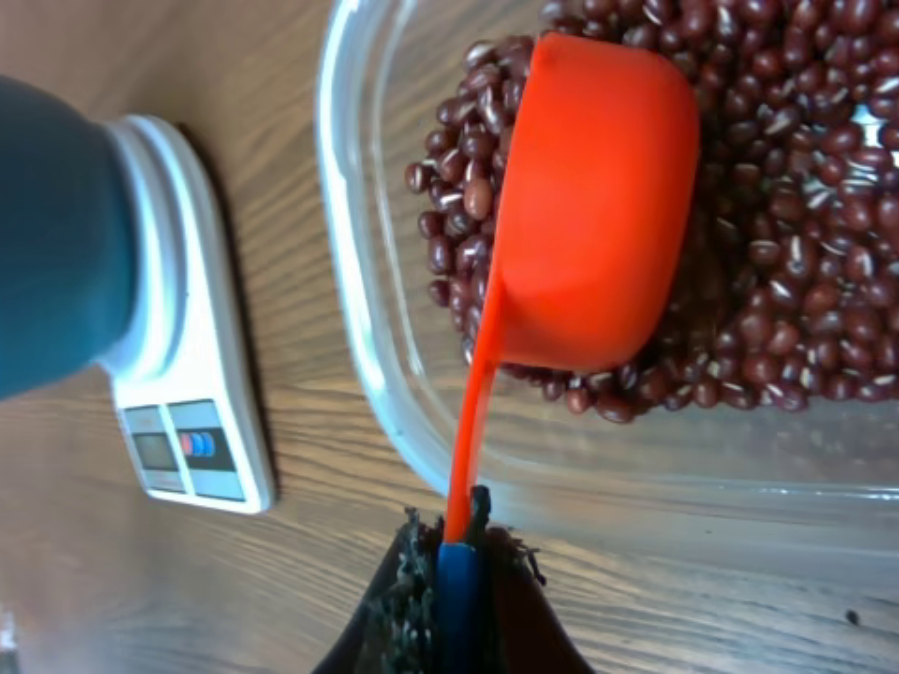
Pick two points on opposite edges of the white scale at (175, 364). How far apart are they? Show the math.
Actual size ≈ 21.3 cm
Edge pixels: (128, 117), (203, 506)
Size in pixels = sqrt((203 - 128)^2 + (506 - 117)^2) = 396 px
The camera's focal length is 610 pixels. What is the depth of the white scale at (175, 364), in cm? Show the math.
Distance = focal length * actual size / size in pixels = 610 * 21.3 / 396 = 32.8 cm
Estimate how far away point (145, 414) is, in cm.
36.6
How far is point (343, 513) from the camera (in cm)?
27.4
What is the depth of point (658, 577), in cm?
17.2
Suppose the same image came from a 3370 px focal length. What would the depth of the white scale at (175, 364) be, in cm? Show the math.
Distance = focal length * actual size / size in pixels = 3370 * 21.3 / 396 = 181.3 cm
